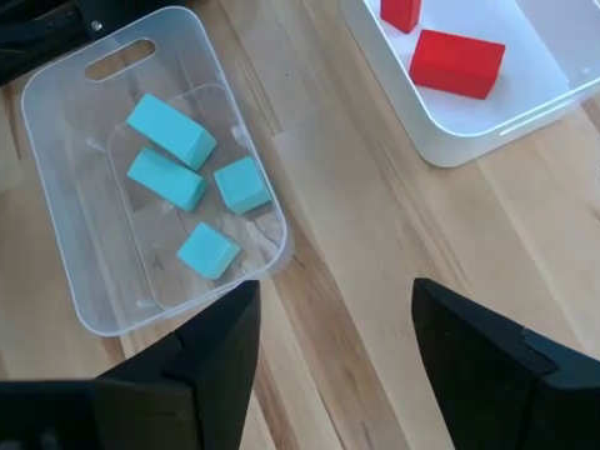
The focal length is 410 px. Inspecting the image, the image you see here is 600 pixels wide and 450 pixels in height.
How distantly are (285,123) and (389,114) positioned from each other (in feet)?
0.277

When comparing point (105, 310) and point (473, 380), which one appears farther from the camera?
point (105, 310)

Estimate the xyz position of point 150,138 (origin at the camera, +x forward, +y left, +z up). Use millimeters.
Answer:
(314, 116, 67)

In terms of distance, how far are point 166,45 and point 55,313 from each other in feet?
0.772

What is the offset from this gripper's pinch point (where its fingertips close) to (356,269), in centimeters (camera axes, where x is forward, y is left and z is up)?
(19.5, -3.2, -1.4)

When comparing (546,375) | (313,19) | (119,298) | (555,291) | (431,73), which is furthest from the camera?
(313,19)

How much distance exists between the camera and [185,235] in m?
0.330

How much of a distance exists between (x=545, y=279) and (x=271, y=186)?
0.697ft

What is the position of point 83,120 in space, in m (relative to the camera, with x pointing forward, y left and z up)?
(0.368, 0.197, 0.095)

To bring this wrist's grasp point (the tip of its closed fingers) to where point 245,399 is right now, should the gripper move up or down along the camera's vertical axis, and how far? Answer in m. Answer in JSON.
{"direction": "down", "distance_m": 0.020}

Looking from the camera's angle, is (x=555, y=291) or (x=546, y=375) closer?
(x=546, y=375)

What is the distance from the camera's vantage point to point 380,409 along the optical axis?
28.3 centimetres

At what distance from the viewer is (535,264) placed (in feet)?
0.938

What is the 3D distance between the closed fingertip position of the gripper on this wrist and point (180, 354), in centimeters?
5.2

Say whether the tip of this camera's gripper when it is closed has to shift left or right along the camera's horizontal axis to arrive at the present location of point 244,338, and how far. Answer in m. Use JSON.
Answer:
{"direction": "left", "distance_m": 0.023}

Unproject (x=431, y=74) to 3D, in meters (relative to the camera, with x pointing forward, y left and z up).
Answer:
(0.303, -0.099, 0.113)

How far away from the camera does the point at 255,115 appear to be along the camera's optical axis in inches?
13.49

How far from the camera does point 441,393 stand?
8.8cm

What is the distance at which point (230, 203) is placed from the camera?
0.295 metres

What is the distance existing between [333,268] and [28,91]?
250 millimetres

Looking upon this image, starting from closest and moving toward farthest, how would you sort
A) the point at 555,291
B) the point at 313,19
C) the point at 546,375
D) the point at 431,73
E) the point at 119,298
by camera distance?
the point at 546,375 < the point at 555,291 < the point at 431,73 < the point at 119,298 < the point at 313,19

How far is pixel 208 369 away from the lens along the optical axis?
0.215ft

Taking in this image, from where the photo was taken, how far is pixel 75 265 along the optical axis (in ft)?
1.044

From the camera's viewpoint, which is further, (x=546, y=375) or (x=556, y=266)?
(x=556, y=266)

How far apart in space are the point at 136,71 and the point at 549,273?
1.242 ft

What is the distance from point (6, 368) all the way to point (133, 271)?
0.132 meters

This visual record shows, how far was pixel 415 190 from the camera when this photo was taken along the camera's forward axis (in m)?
0.309
